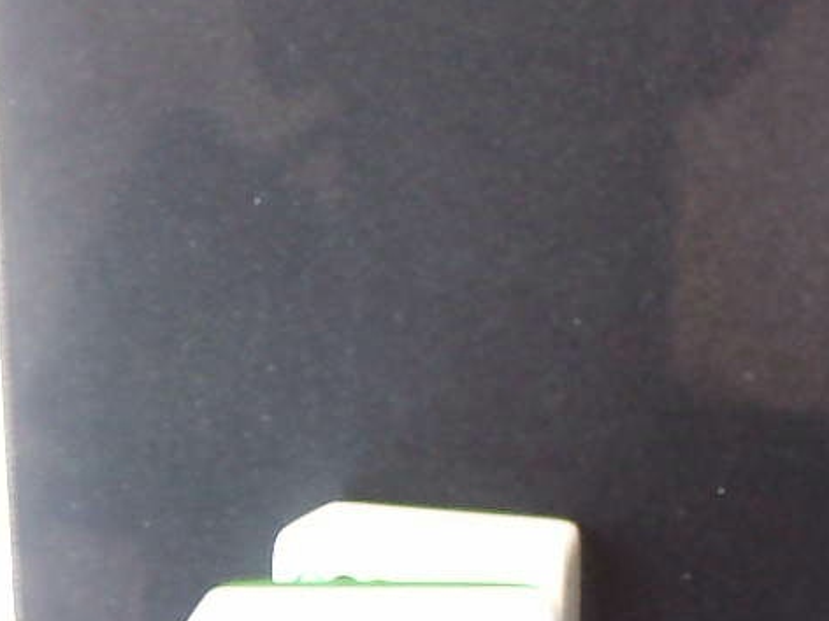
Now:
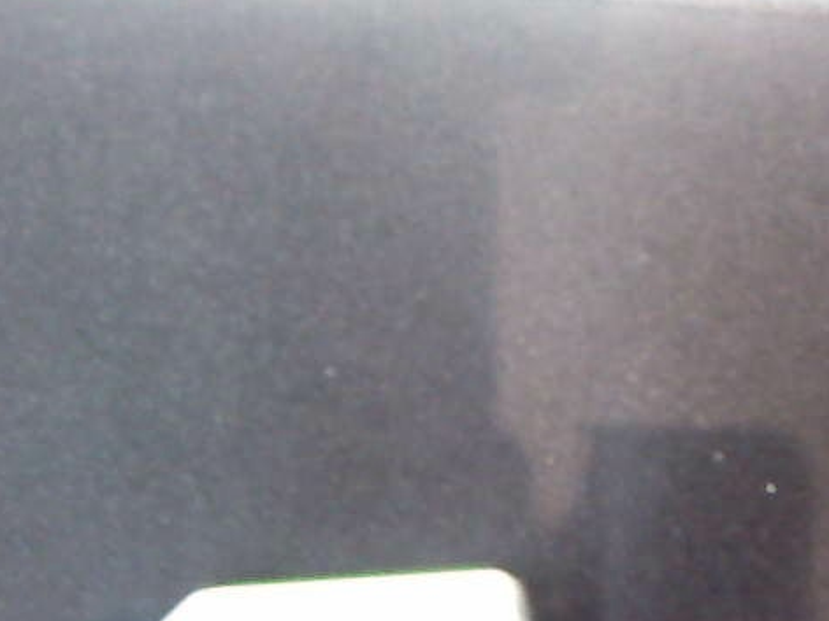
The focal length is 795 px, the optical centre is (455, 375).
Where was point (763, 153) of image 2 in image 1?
out of view
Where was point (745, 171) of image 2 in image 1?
out of view
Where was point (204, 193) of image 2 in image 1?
out of view
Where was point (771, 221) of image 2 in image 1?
out of view
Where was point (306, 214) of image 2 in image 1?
out of view
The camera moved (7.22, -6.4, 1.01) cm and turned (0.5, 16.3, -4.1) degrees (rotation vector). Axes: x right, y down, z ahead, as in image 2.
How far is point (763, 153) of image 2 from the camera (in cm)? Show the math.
Match in image 1: out of view, so can't triangulate
Depth by eye ≈ 10.5 cm
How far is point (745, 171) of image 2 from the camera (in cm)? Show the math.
Match in image 1: out of view, so can't triangulate
Depth by eye ≈ 10.6 cm
